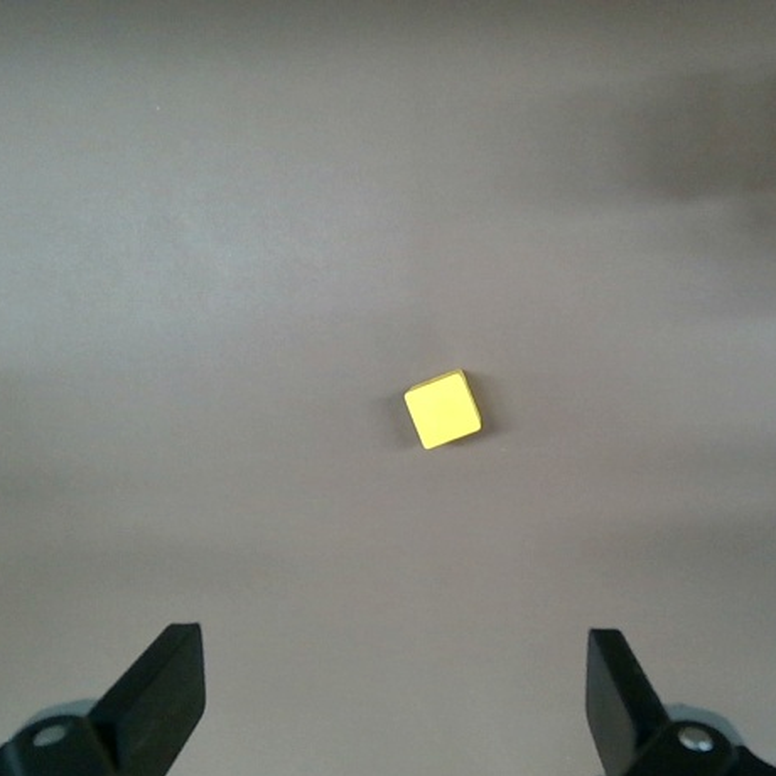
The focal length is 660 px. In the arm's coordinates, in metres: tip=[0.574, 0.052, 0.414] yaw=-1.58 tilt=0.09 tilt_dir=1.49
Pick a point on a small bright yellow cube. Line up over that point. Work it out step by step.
Small bright yellow cube: at (442, 405)
Spot straight below the gripper: (466, 431)
Error right in the image ≈ -0.019 m
Error up in the image ≈ 0.021 m
Image right, in the arm's axes = (cos(yaw), sin(yaw)) = (cos(-1.58), sin(-1.58)) = (-0.009, -1.000)
Image up, in the arm's axes = (-sin(yaw), cos(yaw)) = (1.000, -0.009)
Move = error right × image right + error up × image up = -0.019 × (-0.009, -1.000) + 0.021 × (1.000, -0.009) = (0.021, 0.019) m
Target = tip + move = (0.574, 0.052) + (0.021, 0.019) = (0.595, 0.071) m
Length of the move = √(0.021² + 0.019²) = 0.028 m
Lined up already (within 0.02 m)? 0.028 ≥ 0.02, so no
